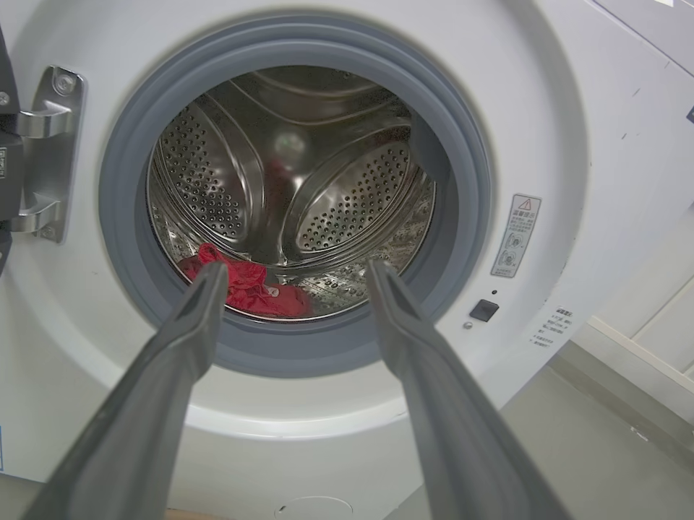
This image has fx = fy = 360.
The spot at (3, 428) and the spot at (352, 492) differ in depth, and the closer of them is the spot at (3, 428).
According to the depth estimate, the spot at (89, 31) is 22 cm from the camera.
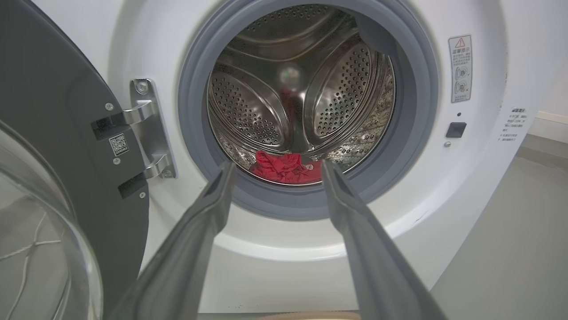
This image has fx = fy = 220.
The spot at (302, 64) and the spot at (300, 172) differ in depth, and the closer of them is the spot at (300, 172).
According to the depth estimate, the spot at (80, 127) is 20 cm from the camera.
